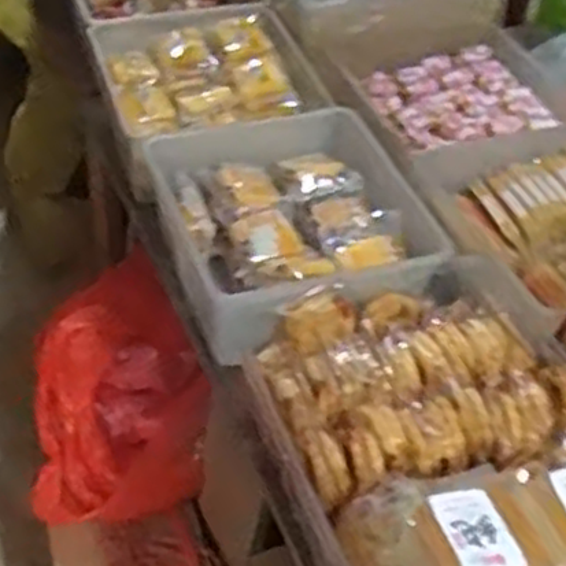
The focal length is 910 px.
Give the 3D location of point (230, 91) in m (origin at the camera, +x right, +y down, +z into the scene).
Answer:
(-0.074, -0.274, 1.283)

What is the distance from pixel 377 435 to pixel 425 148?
533 mm

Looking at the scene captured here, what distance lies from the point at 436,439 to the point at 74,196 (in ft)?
3.51

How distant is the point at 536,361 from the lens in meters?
0.95

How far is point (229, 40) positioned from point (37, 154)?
72.0 cm

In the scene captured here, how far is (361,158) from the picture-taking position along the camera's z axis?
1.20 metres

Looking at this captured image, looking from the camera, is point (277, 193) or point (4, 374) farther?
point (4, 374)

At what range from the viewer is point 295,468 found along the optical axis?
881 mm

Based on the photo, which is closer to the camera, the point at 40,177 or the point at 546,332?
the point at 546,332

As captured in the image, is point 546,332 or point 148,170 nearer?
point 546,332

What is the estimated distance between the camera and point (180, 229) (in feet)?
3.76

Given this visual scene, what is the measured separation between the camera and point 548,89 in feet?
4.42

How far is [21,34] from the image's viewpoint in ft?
5.36

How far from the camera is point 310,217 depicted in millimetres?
1155

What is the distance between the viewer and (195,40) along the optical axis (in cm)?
134.8

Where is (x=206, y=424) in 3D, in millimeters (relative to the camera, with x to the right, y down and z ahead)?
(-109, 199, 1304)

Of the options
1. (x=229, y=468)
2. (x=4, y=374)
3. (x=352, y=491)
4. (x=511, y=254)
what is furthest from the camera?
(x=4, y=374)

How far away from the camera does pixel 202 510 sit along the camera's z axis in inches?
50.98

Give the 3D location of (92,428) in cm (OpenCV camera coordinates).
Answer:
(-28.0, 21.3, 134.3)

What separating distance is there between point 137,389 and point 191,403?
0.267ft

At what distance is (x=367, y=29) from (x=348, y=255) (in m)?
0.41

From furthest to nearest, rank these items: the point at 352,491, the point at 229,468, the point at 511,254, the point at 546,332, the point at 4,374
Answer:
the point at 4,374, the point at 229,468, the point at 511,254, the point at 546,332, the point at 352,491

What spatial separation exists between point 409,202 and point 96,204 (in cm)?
66.9
